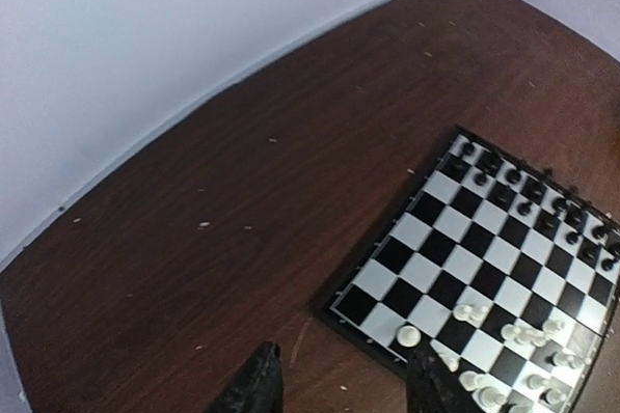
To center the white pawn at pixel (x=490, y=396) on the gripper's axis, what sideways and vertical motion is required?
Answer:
Shift 5.3 inches right and 8.0 inches down.
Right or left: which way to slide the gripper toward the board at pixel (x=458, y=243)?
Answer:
I'm going with right.
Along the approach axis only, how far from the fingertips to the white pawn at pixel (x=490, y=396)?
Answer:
Close to 3.6 inches.
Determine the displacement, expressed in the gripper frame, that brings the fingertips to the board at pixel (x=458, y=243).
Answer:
It's 4.6 inches right, 4.6 inches down and 8.8 inches forward.
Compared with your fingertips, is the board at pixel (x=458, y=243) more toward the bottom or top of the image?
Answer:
The board at pixel (x=458, y=243) is closer to the top edge than the fingertips.
